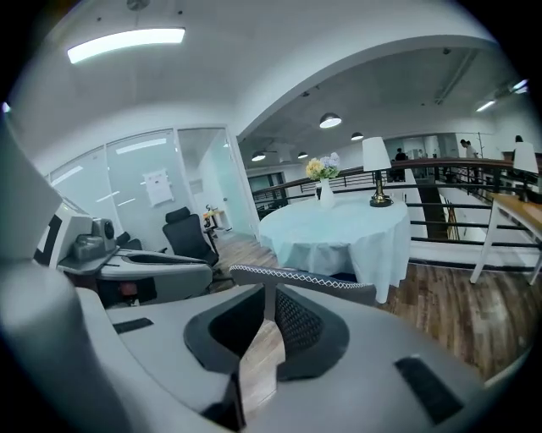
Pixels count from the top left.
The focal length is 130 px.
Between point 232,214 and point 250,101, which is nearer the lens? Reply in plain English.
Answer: In the comparison between point 250,101 and point 232,214, the closer to the camera is point 250,101.
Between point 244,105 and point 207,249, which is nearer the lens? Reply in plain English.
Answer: In the comparison between point 207,249 and point 244,105, the closer to the camera is point 207,249.
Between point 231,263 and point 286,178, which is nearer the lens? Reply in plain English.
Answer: In the comparison between point 286,178 and point 231,263, the closer to the camera is point 231,263.
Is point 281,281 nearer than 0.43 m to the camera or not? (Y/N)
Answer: Y.
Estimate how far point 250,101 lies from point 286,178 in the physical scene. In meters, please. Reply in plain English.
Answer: Point 250,101 lies at a distance from point 286,178 of about 4.71 m.
